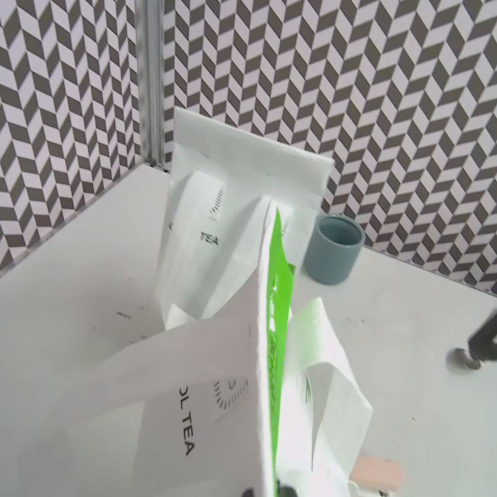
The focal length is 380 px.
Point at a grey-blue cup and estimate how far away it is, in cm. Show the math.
Position in the image: (336, 243)
Edge pixels: (322, 283), (345, 216)
Size in the image = √((345 − 322)² + (283 − 216)²) = 71 px
Real size ≈ 10.2 cm
Depth = focal length × real size ÷ size in the image = 380 × 10.2 ÷ 71 = 54.6 cm
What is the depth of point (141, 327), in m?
0.461
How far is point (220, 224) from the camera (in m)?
0.296
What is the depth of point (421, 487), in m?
0.391
